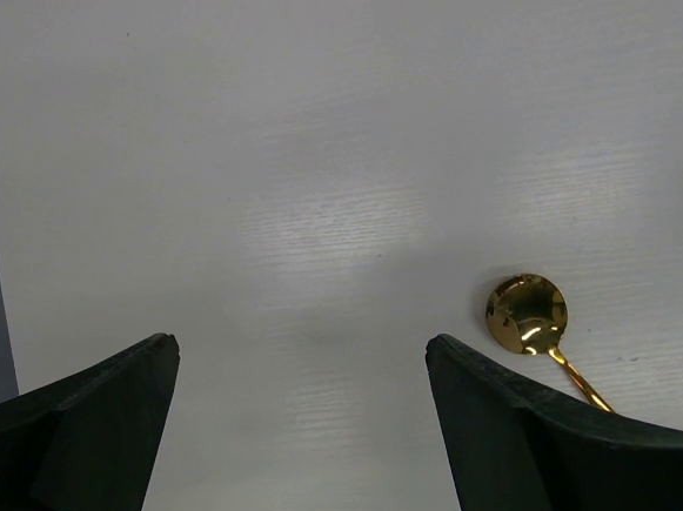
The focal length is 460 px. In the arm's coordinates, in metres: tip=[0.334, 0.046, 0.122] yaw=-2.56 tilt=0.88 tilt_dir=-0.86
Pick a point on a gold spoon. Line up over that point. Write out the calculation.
Gold spoon: pixel (524, 314)
Going straight down, the gripper lands at: (339, 313)
Error right in the picture ~ 0.092 m
Error up in the picture ~ 0.002 m
Picture right, in the arm's axes = (cos(yaw), sin(yaw)) = (cos(-2.56), sin(-2.56)) = (-0.836, -0.549)
Picture up, in the arm's axes = (-sin(yaw), cos(yaw)) = (0.549, -0.836)
Move = error right * picture right + error up * picture up = 0.092 * (-0.836, -0.549) + 0.002 * (0.549, -0.836) = (-0.076, -0.052) m
New position = tip + move = (0.334, 0.046) + (-0.076, -0.052) = (0.258, -0.006) m
Length of the move = sqrt((-0.076)**2 + (-0.052)**2) = 0.092 m
Lined up before the move (within 0.02 m)? 0.092 >= 0.02, so no
